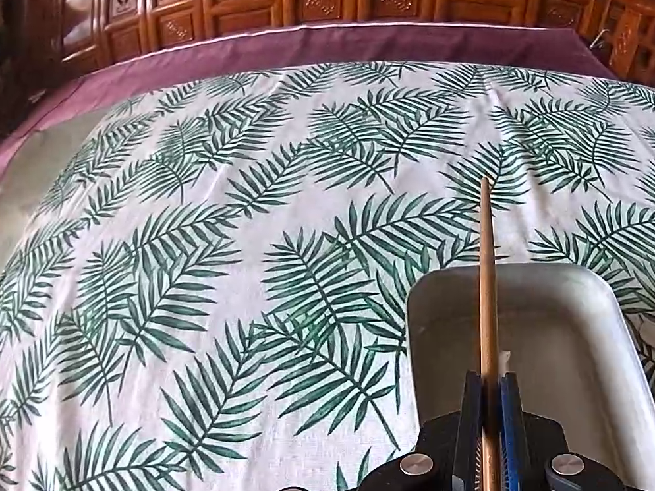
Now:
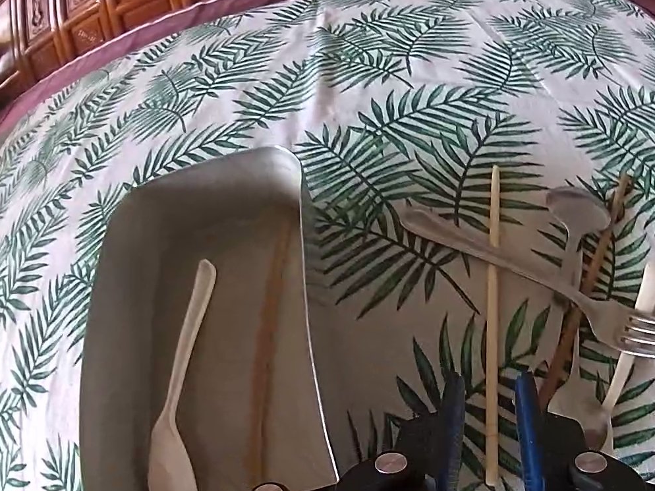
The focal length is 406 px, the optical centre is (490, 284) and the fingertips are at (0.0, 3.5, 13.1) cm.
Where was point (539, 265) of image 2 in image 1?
out of view
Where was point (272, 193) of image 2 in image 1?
[570, 303]
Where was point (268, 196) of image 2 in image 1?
[565, 305]
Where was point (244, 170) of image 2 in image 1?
[547, 279]
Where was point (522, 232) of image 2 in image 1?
out of view
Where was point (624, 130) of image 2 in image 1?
out of view
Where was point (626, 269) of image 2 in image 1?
out of view
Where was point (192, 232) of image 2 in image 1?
[451, 317]
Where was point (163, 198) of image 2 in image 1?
[449, 285]
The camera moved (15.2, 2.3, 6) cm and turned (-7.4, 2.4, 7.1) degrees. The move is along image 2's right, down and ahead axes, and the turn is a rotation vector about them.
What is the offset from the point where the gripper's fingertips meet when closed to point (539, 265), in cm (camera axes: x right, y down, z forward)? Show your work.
Same point in image 1: out of view, so can't triangulate
Depth ≈ 22.9 cm
Right of the camera = (x - centre x) × depth / focal length = (539 - 490) × 22.9 / 406 = 2.8 cm
Down from the camera = (y - centre y) × depth / focal length = (265 - 284) × 22.9 / 406 = -1.1 cm
From the fingertips = (right, down, depth) - fingertips = (2.8, -1.1, 22.9) - (0.0, 3.5, 13.1) = (2.8, -4.6, 9.8) cm
Is that point where the fingertips would close? no
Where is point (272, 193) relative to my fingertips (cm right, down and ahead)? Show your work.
Same point in image 1: (570, 303)
Lens distortion: too large to triangulate
Depth ≈ 20.0 cm
Right of the camera ≈ -12.2 cm
Down from the camera ≈ -5.1 cm
From the fingertips = (right, down, depth) - fingertips = (-12.2, -5.1, 20.0) - (0.0, 3.5, 13.1) = (-12.2, -8.6, 6.9) cm
Is that point where the fingertips would close? no
